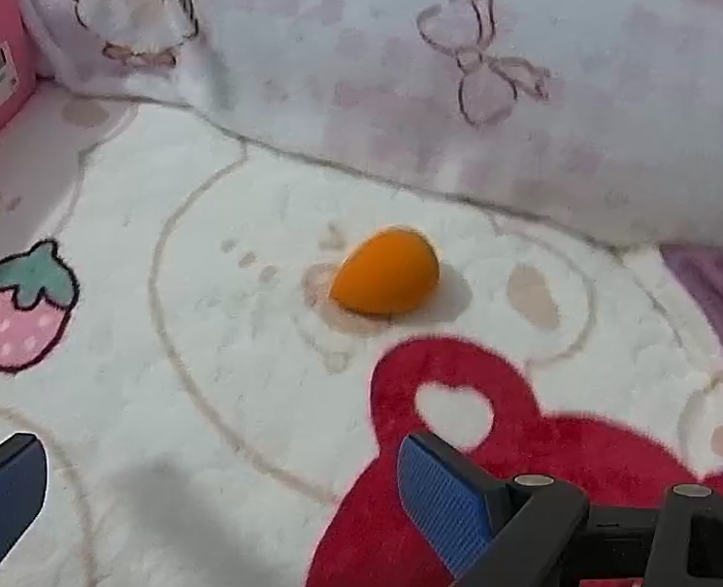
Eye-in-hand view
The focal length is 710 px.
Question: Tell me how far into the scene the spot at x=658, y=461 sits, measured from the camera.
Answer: 11.6 inches

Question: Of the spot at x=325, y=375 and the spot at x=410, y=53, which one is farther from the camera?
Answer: The spot at x=410, y=53

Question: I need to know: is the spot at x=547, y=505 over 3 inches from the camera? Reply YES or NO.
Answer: YES

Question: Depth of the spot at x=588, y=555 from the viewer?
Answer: 3.6 inches

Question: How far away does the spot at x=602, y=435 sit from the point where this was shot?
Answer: 11.9 inches

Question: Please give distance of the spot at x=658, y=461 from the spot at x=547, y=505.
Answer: 9.1 inches

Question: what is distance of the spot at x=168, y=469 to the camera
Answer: 11.1 inches

